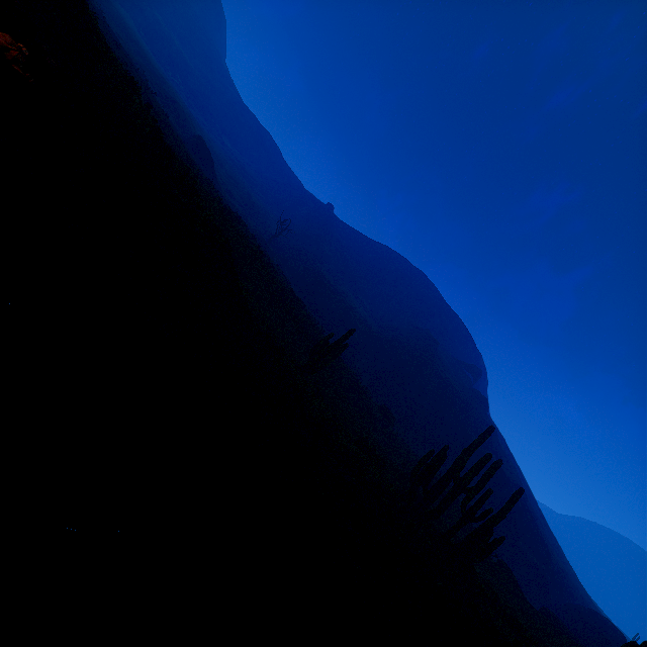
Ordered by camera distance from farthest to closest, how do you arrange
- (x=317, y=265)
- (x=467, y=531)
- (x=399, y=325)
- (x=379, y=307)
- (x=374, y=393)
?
(x=379, y=307), (x=399, y=325), (x=317, y=265), (x=374, y=393), (x=467, y=531)

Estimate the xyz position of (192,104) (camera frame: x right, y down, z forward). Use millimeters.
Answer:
(-32324, -54040, 79875)

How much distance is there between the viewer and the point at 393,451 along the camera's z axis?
2772 cm

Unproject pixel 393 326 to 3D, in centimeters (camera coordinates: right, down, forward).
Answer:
(1467, 53, 6756)

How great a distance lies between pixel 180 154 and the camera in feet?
90.0

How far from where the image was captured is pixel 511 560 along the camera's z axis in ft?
116

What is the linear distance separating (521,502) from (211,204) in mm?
52174

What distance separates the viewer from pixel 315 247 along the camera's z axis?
234 ft

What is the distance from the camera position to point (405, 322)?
7206 cm

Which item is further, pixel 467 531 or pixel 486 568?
pixel 467 531

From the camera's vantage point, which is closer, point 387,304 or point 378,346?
point 378,346

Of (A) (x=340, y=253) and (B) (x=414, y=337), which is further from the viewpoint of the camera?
(A) (x=340, y=253)

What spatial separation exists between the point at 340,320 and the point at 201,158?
3185cm

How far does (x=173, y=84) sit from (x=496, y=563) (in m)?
98.1

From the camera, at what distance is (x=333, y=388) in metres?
26.2

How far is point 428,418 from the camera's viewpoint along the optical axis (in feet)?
154

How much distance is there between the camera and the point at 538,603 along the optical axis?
34125mm

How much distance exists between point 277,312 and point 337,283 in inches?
1638

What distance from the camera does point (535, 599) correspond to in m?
34.1

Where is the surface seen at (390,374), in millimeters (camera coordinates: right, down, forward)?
(10482, 7960, 50438)

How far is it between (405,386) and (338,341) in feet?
109

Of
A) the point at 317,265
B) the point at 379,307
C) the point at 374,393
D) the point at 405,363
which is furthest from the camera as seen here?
the point at 379,307

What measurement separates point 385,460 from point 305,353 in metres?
9.73
